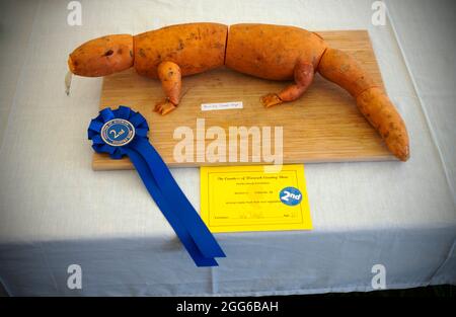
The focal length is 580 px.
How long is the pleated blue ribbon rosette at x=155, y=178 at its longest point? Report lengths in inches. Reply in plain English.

The true length of the pleated blue ribbon rosette at x=155, y=178, not its pixel size, is 11.0 in.

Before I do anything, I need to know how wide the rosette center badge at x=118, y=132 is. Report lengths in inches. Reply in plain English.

The rosette center badge at x=118, y=132 is roughly 1.9 in across.

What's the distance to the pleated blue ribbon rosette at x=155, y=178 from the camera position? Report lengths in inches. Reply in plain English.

In this image, the depth of the pleated blue ribbon rosette at x=155, y=178 is roughly 32.7 in.

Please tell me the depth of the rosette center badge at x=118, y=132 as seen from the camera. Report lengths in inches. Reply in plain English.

The camera is separated from the rosette center badge at x=118, y=132 by 33.6 in.

